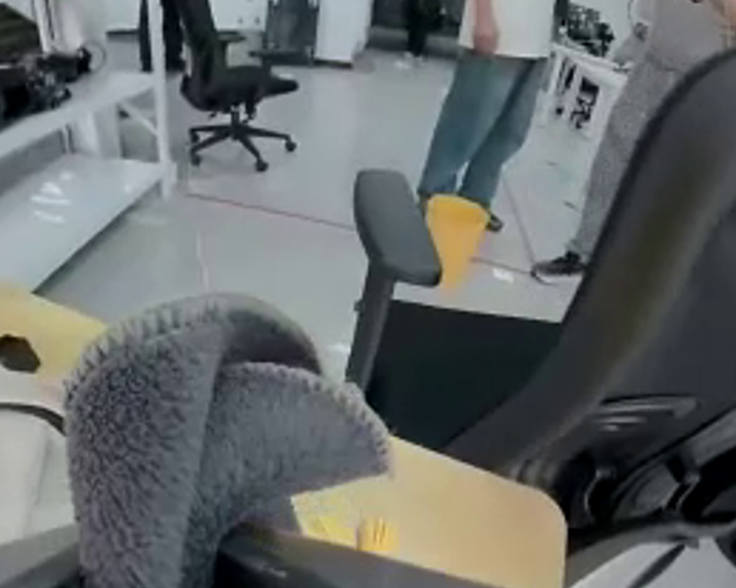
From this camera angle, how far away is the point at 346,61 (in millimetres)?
4977

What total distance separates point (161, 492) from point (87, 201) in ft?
5.98

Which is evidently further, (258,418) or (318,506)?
(318,506)

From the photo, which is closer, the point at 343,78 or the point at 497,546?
the point at 497,546

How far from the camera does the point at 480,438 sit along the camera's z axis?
1.408 ft

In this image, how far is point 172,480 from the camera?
6.6 centimetres

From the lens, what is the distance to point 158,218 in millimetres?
1769

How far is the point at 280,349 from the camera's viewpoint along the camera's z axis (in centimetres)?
9.5

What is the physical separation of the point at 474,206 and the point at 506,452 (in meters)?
1.44

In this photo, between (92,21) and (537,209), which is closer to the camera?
(92,21)

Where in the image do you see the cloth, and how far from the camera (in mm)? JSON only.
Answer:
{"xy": [186, 426], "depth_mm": 70}

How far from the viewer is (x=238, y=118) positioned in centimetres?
238.5

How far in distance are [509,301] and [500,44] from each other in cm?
97.5

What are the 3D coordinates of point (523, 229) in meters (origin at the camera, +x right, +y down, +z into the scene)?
(0.824, -0.329, 2.432)

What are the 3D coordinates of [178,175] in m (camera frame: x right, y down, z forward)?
(-0.969, -0.658, 2.127)

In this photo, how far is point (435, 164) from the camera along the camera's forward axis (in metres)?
1.96

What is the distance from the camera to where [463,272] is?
1.97 meters

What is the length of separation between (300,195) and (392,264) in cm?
179.1
